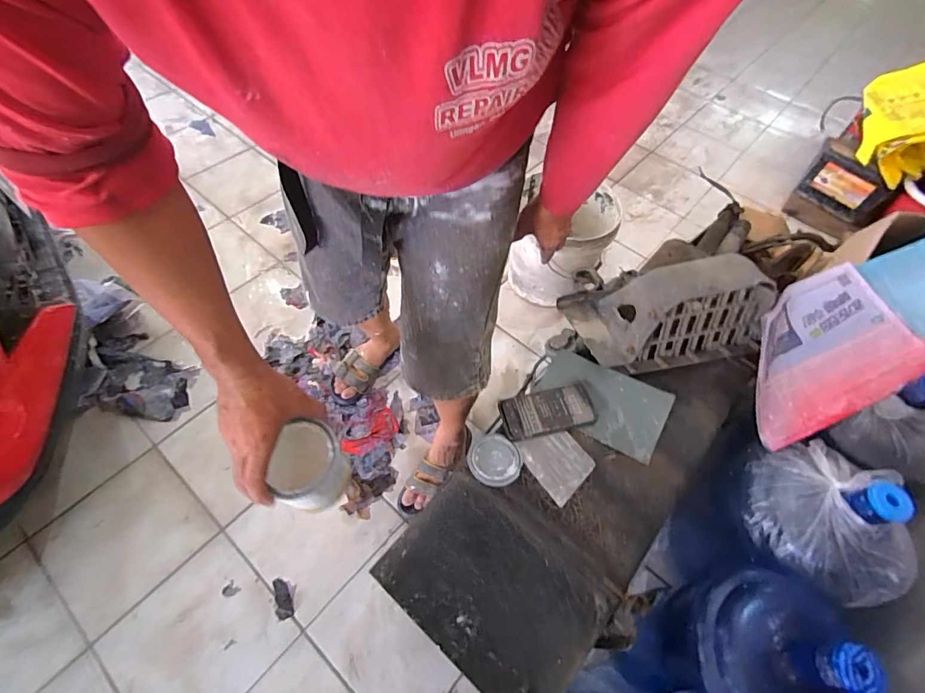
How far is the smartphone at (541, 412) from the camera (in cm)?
81.0
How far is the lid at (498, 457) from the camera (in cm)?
76.1
